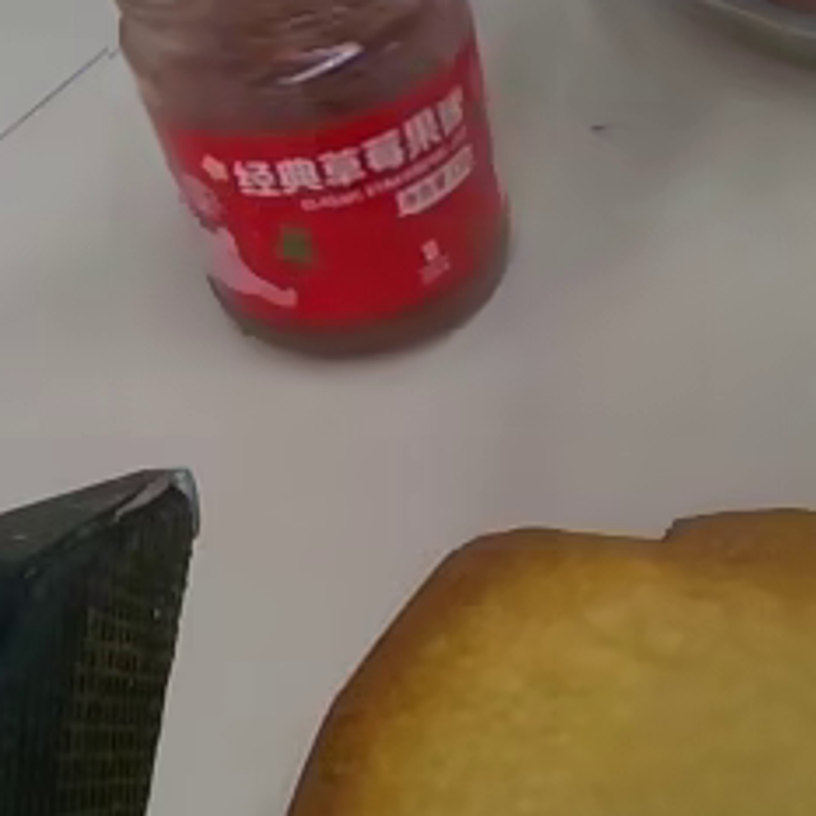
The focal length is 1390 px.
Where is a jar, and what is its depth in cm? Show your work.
Location: (313, 85)
Edge pixels: (156, 127), (474, 43)
Span in pixels = √((474 - 156)² + (127 - 43)²) = 329 px
Real span ≈ 5.4 cm
Depth = focal length × real span / span in pixels = 1390 × 5.4 / 329 = 22.8 cm
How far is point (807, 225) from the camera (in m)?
0.274
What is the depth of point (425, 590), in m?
0.197
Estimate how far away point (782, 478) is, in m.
0.233
